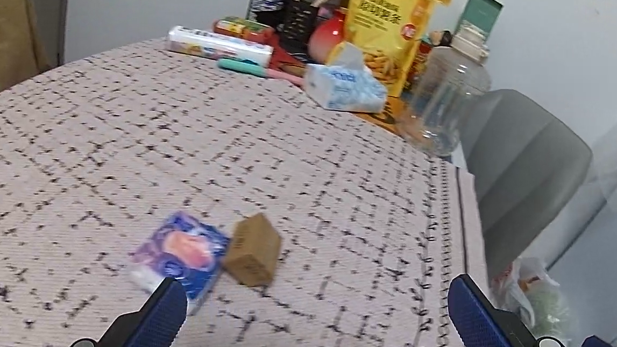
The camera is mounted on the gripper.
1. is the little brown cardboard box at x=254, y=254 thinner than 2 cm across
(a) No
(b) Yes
a
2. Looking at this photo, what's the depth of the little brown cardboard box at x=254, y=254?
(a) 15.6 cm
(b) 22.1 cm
b
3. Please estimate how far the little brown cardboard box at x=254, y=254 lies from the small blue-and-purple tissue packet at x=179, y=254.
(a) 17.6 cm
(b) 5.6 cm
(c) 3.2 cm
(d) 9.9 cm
b
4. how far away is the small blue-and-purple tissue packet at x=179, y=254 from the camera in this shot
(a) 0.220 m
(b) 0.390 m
a
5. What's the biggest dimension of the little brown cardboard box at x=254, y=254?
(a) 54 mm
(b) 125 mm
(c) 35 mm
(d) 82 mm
a
